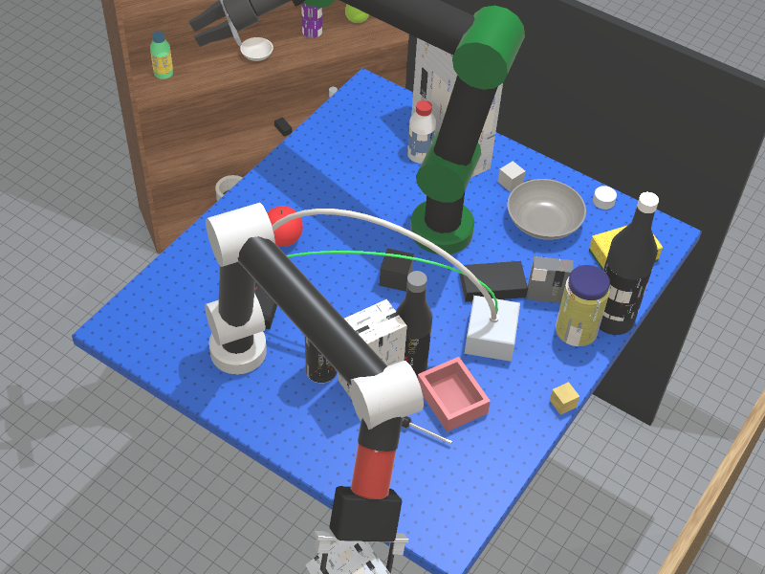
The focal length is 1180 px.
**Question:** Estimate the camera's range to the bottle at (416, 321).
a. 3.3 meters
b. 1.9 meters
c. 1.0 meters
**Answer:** b. 1.9 meters

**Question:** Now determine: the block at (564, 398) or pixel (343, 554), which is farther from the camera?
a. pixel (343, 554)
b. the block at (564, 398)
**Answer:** b. the block at (564, 398)

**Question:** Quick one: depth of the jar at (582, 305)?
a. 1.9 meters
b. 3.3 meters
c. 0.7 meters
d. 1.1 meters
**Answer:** a. 1.9 meters

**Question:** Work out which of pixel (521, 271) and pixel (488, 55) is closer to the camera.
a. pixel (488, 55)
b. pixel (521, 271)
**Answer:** a. pixel (488, 55)

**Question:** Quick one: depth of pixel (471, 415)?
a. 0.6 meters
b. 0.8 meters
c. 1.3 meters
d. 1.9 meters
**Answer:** d. 1.9 meters

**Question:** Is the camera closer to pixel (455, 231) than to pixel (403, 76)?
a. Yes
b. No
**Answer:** a. Yes

